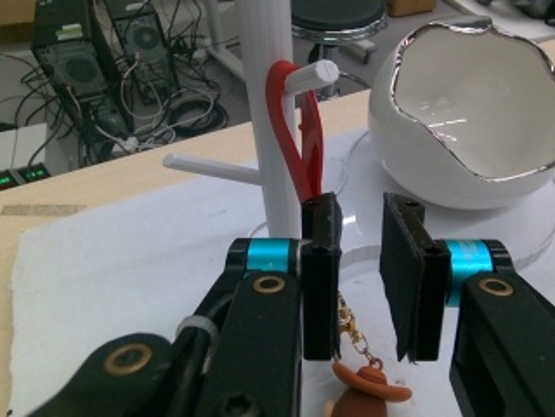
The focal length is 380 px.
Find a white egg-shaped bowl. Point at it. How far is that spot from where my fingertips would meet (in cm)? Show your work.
Where the fingertips would meet: pixel (354, 233), depth ≈ 11.4 cm
White egg-shaped bowl: pixel (477, 108), depth ≈ 29.7 cm
Forward = object depth - fingertip depth = 29.7 - 11.4 = 18.3 cm
Right of the fingertips ≈ 11.3 cm
Down from the fingertips ≈ -8.6 cm
Distance = √(forward² + right² + down²) = √(18.3² + 11.3² + (-8.6)²) = 23.2 cm
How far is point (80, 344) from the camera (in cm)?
21.8
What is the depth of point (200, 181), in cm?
31.0
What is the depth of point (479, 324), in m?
0.064
